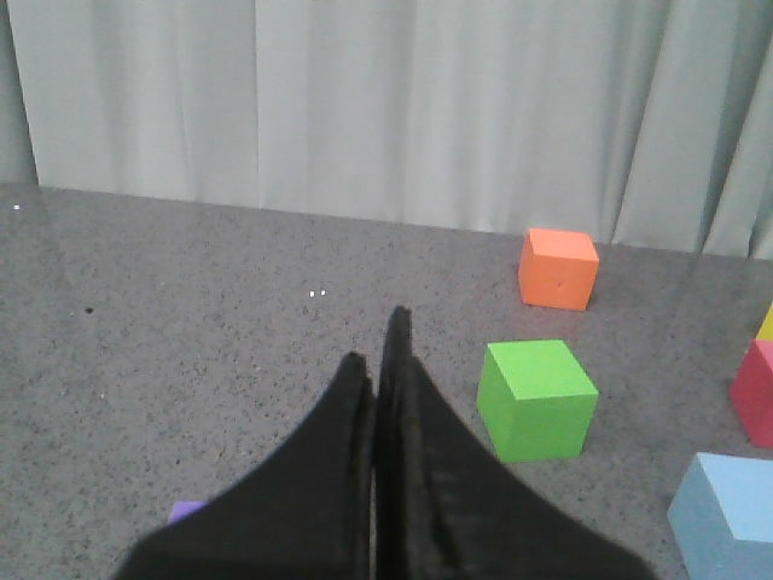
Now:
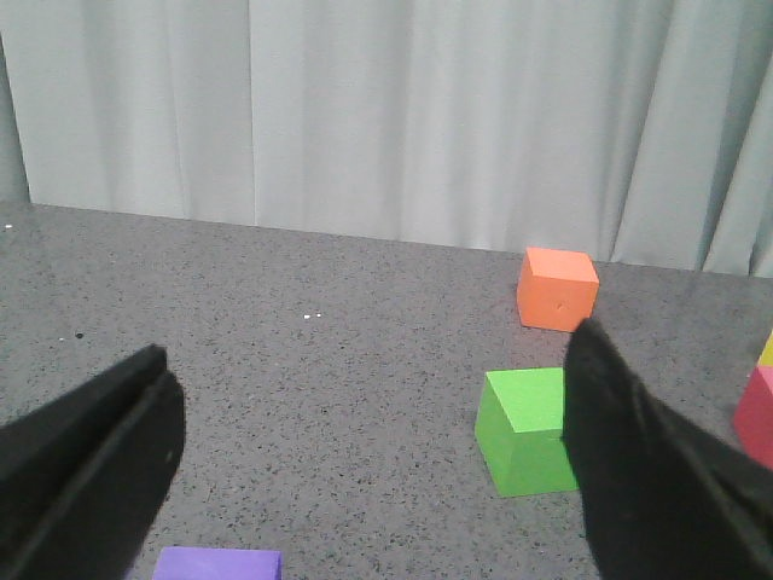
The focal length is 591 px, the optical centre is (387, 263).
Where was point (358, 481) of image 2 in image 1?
hidden
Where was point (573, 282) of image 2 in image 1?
[574, 261]
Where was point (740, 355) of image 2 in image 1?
[739, 332]
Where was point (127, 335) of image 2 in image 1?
[136, 310]
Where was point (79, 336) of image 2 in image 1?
[88, 311]
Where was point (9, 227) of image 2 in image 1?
[17, 208]
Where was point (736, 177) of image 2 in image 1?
[735, 159]
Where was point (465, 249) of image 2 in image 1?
[467, 231]
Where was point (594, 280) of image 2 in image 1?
[595, 260]
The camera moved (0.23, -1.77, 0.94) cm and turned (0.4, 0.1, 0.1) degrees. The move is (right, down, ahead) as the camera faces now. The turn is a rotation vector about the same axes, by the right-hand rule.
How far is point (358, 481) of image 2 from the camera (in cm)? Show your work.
Match in image 1: hidden, so can't triangulate
Depth: about 41.5 cm
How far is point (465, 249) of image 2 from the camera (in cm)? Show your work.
Match in image 1: (467, 231)
Lens distortion: small
Without the rotation = (467, 231) rotated by (-0.4, -0.1, -0.1) degrees = (466, 235)
Parallax in y = 235 - 249 = -14 px
Pixels from centre = 235 - 263 = -28 px
Depth = (focal length * move down - pixels from centre * move ahead) / parallax = (591 * (-1.77) - (-28) * 0.94) / (-14) = (-1046.07 - (-26.32)) / (-14) = -1019.75 / (-14) = 72.8 cm
